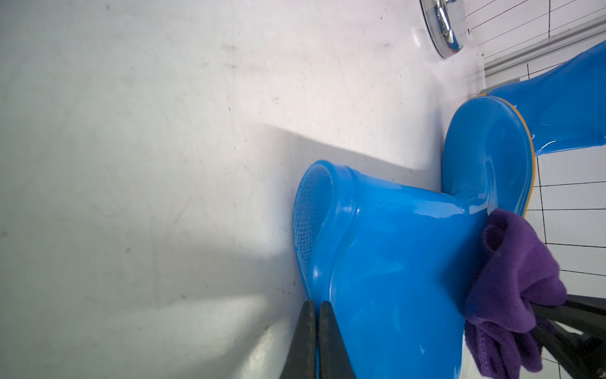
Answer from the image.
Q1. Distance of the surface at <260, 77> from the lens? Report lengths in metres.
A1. 0.097 metres.

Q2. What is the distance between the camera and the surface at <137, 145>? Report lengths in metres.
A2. 0.066 metres.

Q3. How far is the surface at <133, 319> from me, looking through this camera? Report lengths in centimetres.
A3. 6.3 centimetres.

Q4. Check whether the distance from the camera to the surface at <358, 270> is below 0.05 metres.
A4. No.

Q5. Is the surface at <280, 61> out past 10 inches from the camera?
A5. No.

